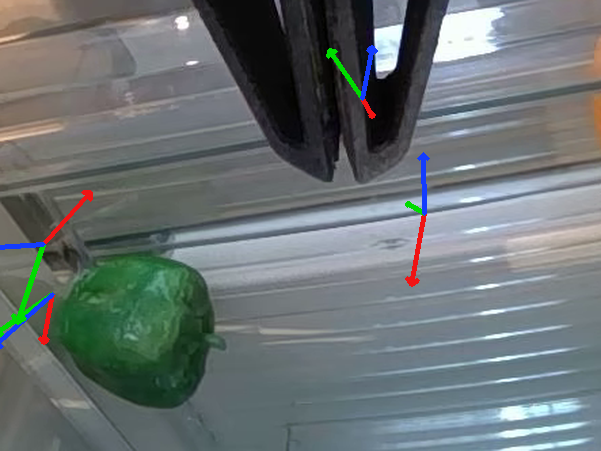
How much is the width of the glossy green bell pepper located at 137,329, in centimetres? 8.7
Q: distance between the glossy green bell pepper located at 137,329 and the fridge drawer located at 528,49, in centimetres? 29.4
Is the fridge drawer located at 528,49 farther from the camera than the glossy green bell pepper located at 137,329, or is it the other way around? glossy green bell pepper
